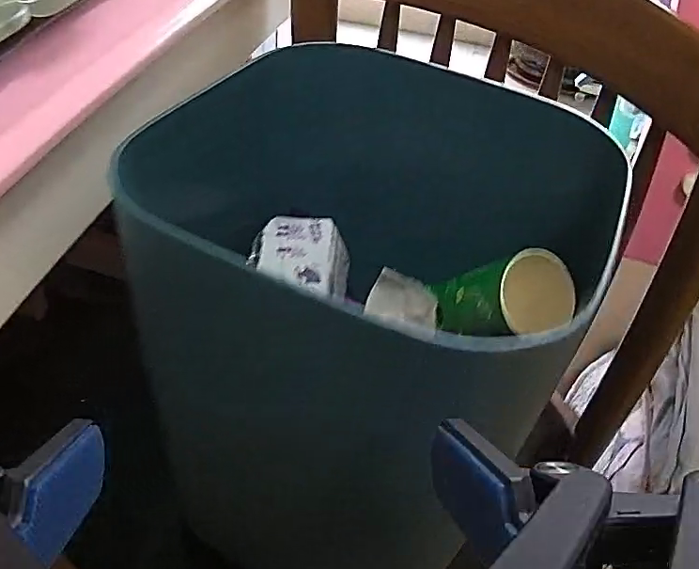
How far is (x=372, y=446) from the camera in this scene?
286mm

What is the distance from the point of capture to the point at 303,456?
31.4 centimetres

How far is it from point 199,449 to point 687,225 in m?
0.343

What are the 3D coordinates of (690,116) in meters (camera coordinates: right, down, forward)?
(0.226, -0.107, 0.415)

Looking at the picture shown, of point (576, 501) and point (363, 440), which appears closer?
point (576, 501)

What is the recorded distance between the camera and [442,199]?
1.454ft

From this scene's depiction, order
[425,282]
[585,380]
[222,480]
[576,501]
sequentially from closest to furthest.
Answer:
[576,501] < [222,480] < [425,282] < [585,380]

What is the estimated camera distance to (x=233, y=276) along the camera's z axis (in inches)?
10.21

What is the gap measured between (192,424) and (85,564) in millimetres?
207

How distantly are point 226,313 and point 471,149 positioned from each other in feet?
0.694

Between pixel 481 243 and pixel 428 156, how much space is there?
0.209 ft

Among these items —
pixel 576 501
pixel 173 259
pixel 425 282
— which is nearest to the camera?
pixel 576 501

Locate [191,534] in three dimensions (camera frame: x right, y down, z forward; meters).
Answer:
(-0.111, 0.181, 0.476)

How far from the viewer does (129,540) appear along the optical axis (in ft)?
1.550

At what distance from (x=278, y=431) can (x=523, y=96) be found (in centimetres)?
23.3

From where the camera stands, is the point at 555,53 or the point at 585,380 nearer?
the point at 555,53

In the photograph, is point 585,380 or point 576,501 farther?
point 585,380

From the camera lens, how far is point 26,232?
34.5cm

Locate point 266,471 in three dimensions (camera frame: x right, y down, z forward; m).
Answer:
(-0.040, 0.093, 0.339)

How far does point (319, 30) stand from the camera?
23.77 inches

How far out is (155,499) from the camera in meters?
0.495

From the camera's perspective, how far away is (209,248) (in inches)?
10.19

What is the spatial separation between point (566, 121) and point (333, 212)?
0.166 meters
